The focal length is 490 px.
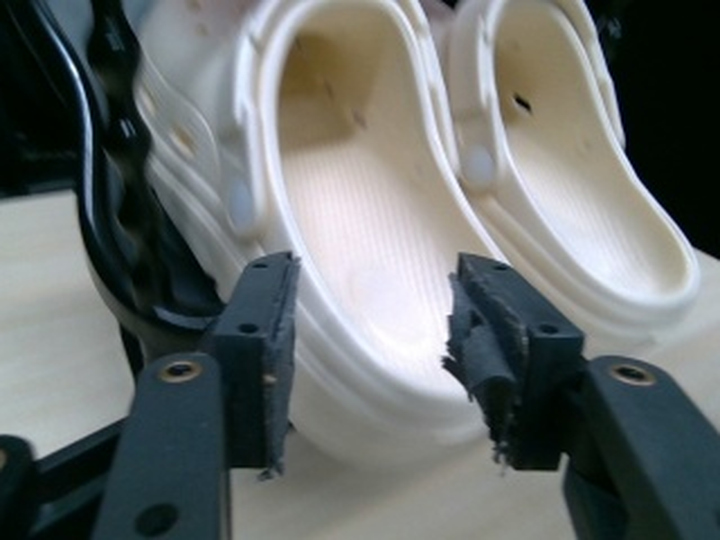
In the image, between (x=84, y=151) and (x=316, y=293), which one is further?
(x=84, y=151)

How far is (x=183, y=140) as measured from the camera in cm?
18.8

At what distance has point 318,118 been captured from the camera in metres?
0.23

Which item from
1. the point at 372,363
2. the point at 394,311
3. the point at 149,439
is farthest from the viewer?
the point at 394,311

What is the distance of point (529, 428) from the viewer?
0.266 feet

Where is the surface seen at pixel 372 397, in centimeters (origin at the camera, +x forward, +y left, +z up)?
(14.3, -0.3, -3.7)

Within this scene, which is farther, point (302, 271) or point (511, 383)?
point (302, 271)

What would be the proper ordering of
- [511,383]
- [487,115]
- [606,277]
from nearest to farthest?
1. [511,383]
2. [487,115]
3. [606,277]

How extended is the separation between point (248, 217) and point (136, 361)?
7.40 inches

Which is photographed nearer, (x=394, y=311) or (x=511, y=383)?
(x=511, y=383)

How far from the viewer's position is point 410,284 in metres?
0.19

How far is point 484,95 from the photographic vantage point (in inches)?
7.93

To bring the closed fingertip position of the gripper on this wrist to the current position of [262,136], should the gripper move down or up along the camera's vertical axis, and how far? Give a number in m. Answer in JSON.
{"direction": "up", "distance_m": 0.050}

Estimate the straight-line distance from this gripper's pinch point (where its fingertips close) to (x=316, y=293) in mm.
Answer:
38

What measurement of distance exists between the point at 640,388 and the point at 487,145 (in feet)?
0.49

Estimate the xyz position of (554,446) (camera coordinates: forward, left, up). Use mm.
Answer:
(82, -32, -29)

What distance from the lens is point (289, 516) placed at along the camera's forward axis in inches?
9.52

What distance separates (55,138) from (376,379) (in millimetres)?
2019

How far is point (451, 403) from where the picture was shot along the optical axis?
14.7cm

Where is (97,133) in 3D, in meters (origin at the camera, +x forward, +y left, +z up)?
(0.227, 0.126, 0.066)

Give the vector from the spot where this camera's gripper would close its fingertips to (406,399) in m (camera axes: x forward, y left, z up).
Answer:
(0.030, -0.010, -0.030)

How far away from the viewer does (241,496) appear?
24.7cm

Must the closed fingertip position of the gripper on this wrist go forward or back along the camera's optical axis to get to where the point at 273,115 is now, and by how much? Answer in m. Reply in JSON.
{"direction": "forward", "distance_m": 0.043}

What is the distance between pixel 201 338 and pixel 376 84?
13.0 centimetres

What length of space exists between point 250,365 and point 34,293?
1.185 ft

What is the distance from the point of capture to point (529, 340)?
0.08 metres

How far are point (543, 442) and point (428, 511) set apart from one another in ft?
0.65
